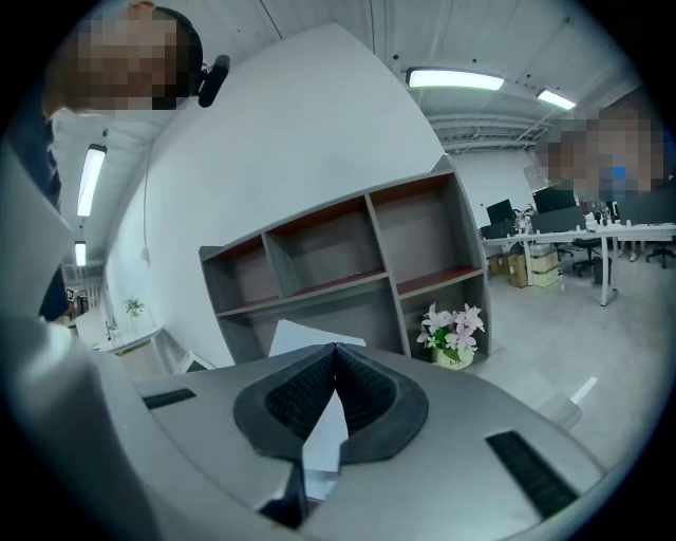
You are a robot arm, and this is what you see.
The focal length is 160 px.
- How far is the spot at pixel x=223, y=202 from where the picture was taken? Answer in a sentence.
- The distance from the camera to the spot at pixel x=223, y=202 is 60.8 centimeters.
- How far is the spot at pixel x=313, y=164 from where the picture was taken? Answer in a sentence.
- The distance from the camera to the spot at pixel x=313, y=164 is 52.6 centimeters.
- How far is the spot at pixel x=216, y=361 from where the picture was taken? Answer in a sentence.
- The distance from the camera to the spot at pixel x=216, y=361 is 69.8 centimeters.
- How far is the spot at pixel x=321, y=290 from where the picture was taken? Answer in a sentence.
- The distance from the camera to the spot at pixel x=321, y=290 is 42.6 centimeters.
- How far is the spot at pixel x=444, y=244 from where the picture was taken? Answer in a sentence.
- The distance from the camera to the spot at pixel x=444, y=244 is 47.2 centimeters.
- How far is the spot at pixel x=436, y=371 from where the picture was taken? Answer in a sentence.
- The distance from the camera to the spot at pixel x=436, y=371 is 6.5 centimeters.
